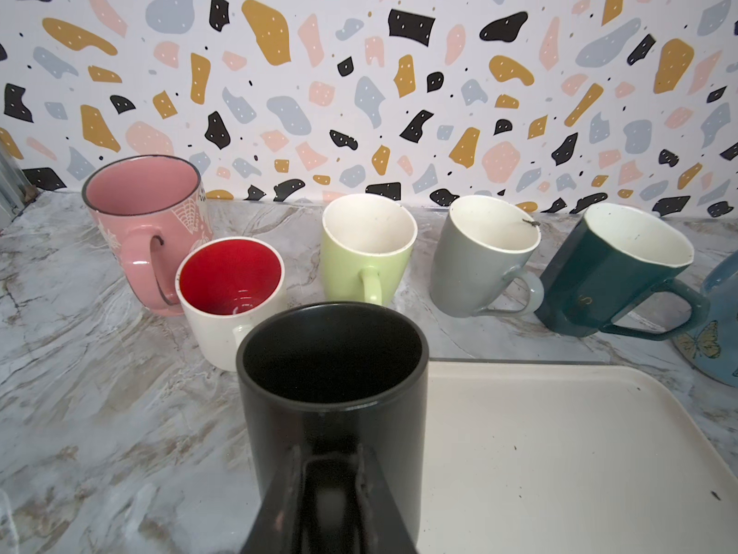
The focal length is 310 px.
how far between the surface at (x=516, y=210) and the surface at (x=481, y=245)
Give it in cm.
Roughly 7.7 cm in a straight line.
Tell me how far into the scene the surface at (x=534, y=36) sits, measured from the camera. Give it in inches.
That's 15.7 in.
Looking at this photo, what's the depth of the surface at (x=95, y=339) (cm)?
25.9 cm, roughly.
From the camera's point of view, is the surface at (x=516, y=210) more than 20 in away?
no
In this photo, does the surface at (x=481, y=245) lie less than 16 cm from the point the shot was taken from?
no
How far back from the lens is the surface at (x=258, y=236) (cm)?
Roughly 38.7 cm.
